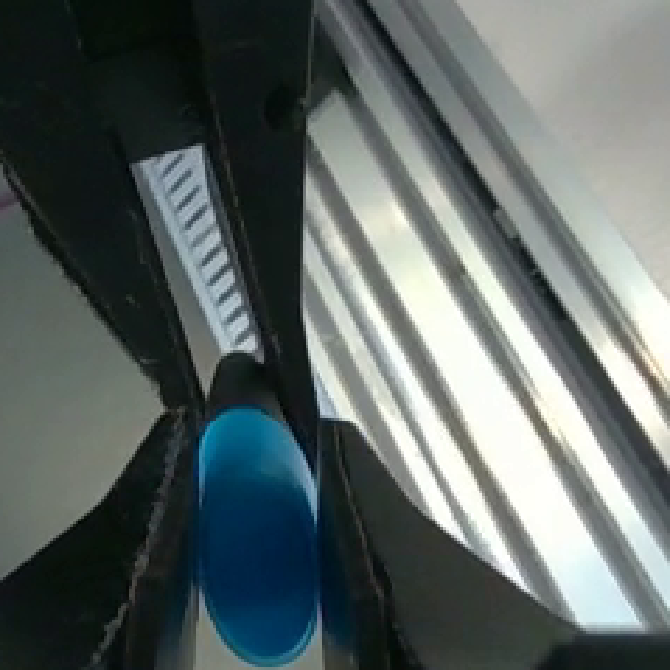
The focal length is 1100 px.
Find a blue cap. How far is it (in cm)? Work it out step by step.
Position in the image: (256, 489)
Endpoints: (257, 410), (257, 662)
Apparent size = 662 − 410 = 252 px
Physical size ≈ 3.4 cm
Depth = focal length × physical size / apparent size = 1100 × 3.4 / 252 = 14.8 cm
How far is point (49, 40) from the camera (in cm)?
16.3
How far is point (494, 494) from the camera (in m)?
0.390
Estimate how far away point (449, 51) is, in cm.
43.0
